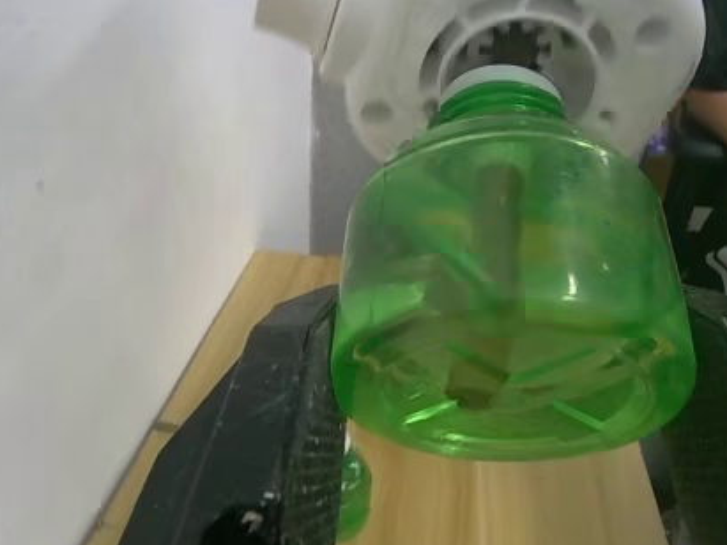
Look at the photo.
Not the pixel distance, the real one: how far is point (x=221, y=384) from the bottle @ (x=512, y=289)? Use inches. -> roughly 1.3 inches
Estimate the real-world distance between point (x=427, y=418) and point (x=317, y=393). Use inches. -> roughly 0.7 inches
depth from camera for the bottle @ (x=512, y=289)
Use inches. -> roughly 2.8 inches
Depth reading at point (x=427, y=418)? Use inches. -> roughly 3.4 inches
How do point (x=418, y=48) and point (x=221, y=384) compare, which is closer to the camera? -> point (x=221, y=384)
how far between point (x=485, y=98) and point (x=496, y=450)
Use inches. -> roughly 1.9 inches
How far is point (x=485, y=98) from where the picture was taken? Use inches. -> roughly 3.7 inches
